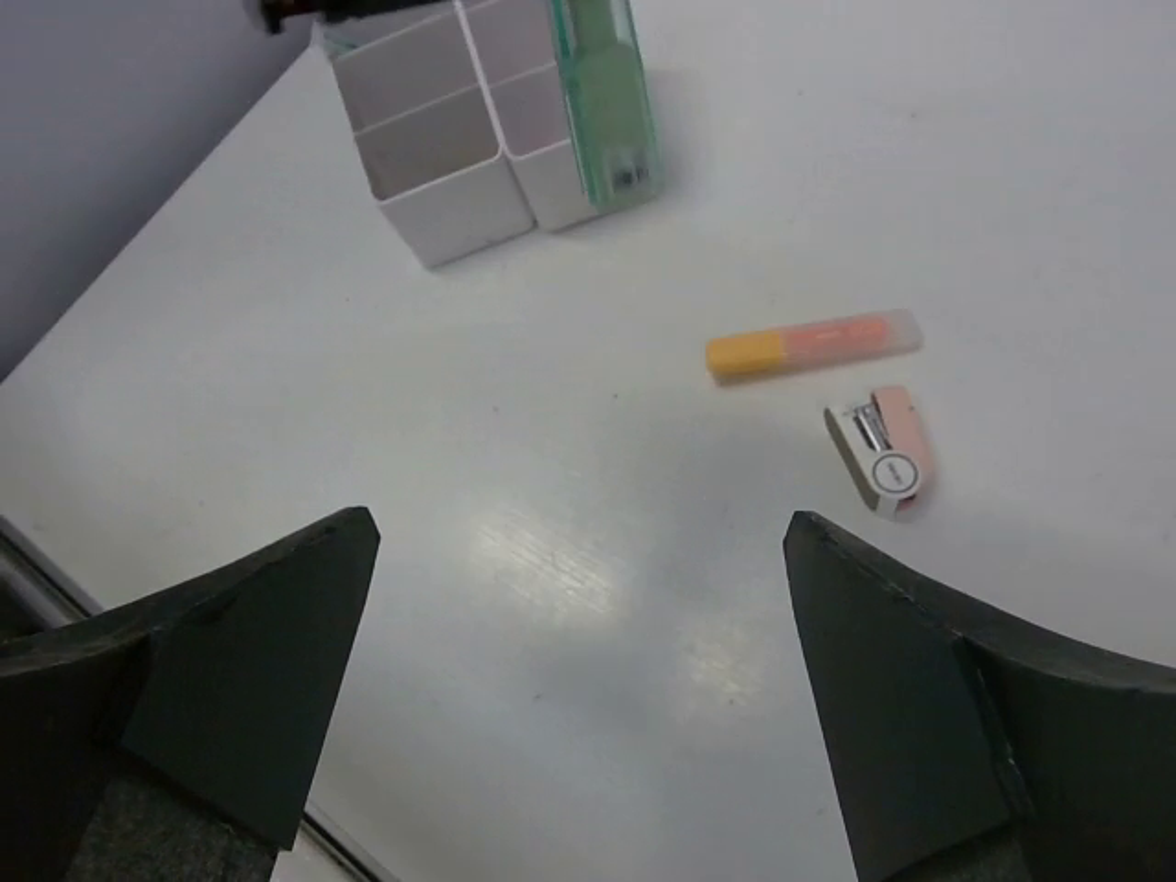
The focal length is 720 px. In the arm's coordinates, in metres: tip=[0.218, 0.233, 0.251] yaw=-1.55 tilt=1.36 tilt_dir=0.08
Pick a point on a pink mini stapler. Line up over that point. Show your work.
Pink mini stapler: at (886, 451)
Spot straight below the gripper: (725, 692)
Offset right in the picture ≈ 0.091 m
Offset up in the picture ≈ 0.110 m
Picture right, in the arm's axes = (cos(yaw), sin(yaw)) = (cos(-1.55), sin(-1.55)) = (0.021, -1.000)
Picture up, in the arm's axes = (-sin(yaw), cos(yaw)) = (1.000, 0.021)
Move = offset right × picture right + offset up × picture up = 0.091 × (0.021, -1.000) + 0.110 × (1.000, 0.021) = (0.112, -0.089) m
New position = tip + move = (0.218, 0.233) + (0.112, -0.089) = (0.330, 0.144) m
Length of the move = √(0.112² + (-0.089)²) = 0.143 m
Lined up already (within 0.02 m)? 0.143 ≥ 0.02, so no
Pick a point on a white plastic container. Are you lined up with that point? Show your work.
White plastic container: at (478, 129)
Spot straight below the gripper: (725, 692)
Offset right in the picture ≈ -0.132 m
Offset up in the picture ≈ 0.359 m
Picture right, in the arm's axes = (cos(yaw), sin(yaw)) = (cos(-1.55), sin(-1.55)) = (0.021, -1.000)
Picture up, in the arm's axes = (-sin(yaw), cos(yaw)) = (1.000, 0.021)
Move = offset right × picture right + offset up × picture up = -0.132 × (0.021, -1.000) + 0.359 × (1.000, 0.021) = (0.356, 0.140) m
New position = tip + move = (0.218, 0.233) + (0.356, 0.140) = (0.574, 0.373) m
Length of the move = √(0.356² + 0.140²) = 0.383 m
Lined up (within 0.02 m)? 0.383 ≥ 0.02, so no
